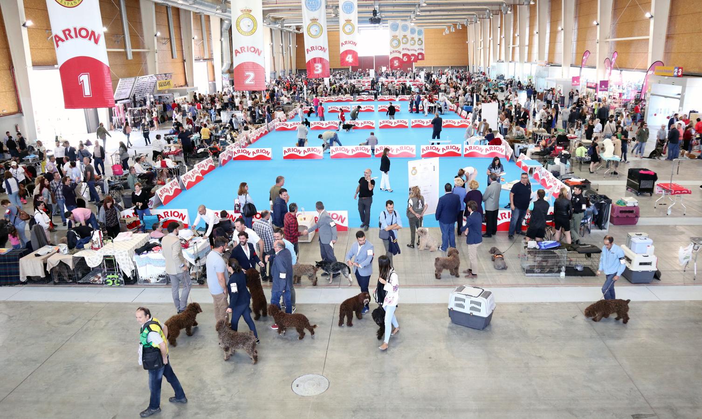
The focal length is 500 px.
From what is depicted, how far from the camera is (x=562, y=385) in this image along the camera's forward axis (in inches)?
241

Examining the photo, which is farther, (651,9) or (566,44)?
(566,44)

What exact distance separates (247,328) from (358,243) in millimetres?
2186

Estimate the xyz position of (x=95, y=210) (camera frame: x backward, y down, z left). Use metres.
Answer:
(-14.31, 0.02, 7.27)

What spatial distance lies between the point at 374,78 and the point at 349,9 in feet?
104

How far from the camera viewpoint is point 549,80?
39000mm

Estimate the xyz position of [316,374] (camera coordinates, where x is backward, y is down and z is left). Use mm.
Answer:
(-6508, 2141, 450)

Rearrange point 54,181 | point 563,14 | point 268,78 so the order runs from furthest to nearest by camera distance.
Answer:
point 268,78 → point 563,14 → point 54,181

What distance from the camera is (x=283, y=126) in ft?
93.8

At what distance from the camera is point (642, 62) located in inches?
1141

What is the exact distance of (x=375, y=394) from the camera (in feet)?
19.9

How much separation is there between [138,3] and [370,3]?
19256 mm

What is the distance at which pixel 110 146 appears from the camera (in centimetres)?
2538

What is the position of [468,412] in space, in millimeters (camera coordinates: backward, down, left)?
(-5711, 2313, -1338)

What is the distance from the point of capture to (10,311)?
862 cm

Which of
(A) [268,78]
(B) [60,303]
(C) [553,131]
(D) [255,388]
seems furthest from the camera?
(A) [268,78]

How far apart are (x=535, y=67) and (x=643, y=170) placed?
120ft

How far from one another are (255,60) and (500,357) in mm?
13460

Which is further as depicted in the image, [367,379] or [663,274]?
[663,274]

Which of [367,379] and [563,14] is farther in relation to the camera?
[563,14]

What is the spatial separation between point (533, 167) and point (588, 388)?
1103 cm

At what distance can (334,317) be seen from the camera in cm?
796

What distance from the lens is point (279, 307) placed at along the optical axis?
7.51 meters
